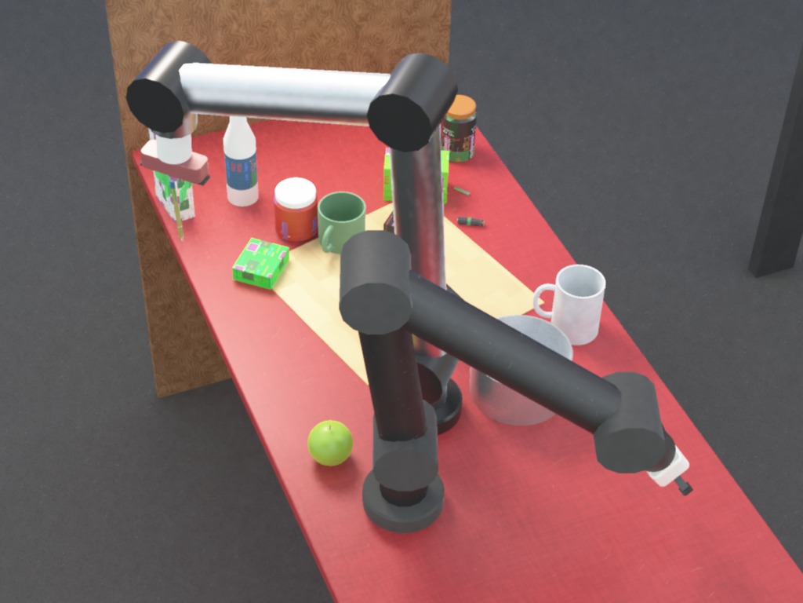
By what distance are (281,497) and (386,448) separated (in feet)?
3.702

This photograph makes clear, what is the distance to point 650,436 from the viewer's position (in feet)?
6.914

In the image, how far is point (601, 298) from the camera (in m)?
2.641

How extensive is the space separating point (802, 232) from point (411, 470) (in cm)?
188.9

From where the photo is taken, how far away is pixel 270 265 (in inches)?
109.18

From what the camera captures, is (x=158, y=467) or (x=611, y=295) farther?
(x=611, y=295)

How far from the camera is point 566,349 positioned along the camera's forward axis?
2575 millimetres

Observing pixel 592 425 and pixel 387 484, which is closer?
pixel 592 425

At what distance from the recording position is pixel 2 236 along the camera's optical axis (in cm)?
395.0

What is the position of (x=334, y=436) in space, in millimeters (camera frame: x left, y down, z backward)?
(107, 215, -2439)

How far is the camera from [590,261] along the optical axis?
393.1 cm

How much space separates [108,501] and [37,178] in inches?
45.36

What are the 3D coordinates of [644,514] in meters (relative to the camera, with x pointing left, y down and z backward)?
(-0.386, 0.338, -2.421)

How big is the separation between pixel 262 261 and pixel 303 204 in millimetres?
133

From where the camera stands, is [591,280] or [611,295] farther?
[611,295]

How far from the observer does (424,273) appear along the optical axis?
91.13 inches

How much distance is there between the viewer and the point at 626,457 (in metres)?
2.137
